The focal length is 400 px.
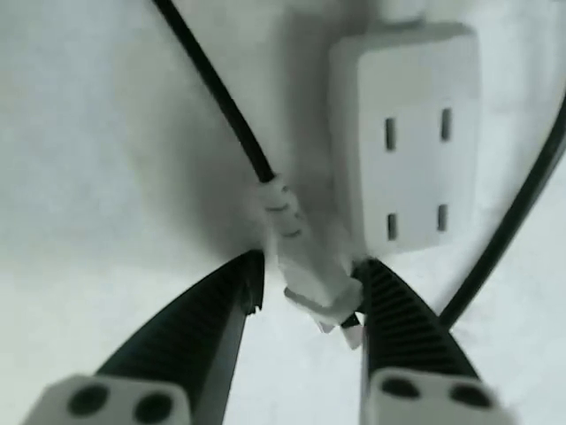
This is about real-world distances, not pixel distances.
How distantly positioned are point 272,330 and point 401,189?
66mm

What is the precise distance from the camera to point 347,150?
103mm

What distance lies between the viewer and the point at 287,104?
4.12 inches

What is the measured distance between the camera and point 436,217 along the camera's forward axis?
11.1 centimetres

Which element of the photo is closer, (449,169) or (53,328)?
(449,169)

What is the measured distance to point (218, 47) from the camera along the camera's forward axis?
97 millimetres

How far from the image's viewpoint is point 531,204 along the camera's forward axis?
0.396 ft

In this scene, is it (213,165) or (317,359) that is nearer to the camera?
(213,165)

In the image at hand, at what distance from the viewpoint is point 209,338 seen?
3.63 inches

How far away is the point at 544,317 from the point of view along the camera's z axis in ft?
0.467

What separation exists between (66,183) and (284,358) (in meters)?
0.090

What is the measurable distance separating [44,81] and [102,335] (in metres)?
0.080

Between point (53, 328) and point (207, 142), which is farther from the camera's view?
point (53, 328)

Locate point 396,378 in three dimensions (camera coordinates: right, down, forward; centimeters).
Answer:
(2.1, 3.3, 7.9)

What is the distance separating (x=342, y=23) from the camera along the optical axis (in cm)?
9.8

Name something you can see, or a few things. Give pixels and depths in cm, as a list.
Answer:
- white two-prong plug (305, 266): 11.5 cm
- white outlet block (409, 134): 10.0 cm

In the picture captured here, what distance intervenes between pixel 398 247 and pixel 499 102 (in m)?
0.048

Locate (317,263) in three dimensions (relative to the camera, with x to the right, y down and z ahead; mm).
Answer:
(8, 15, 116)
